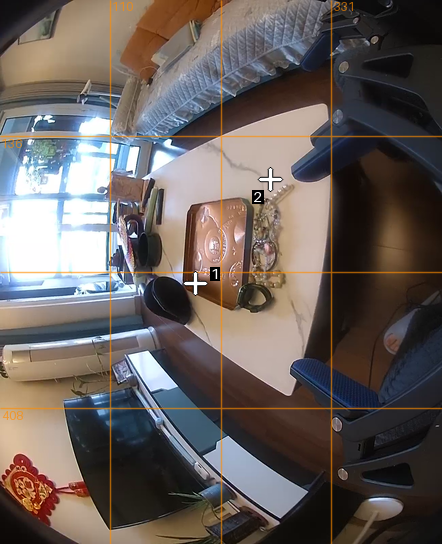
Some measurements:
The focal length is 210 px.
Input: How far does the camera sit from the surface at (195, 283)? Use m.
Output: 0.623 m from the camera.
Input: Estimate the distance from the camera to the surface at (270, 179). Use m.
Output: Its depth is about 0.396 m.
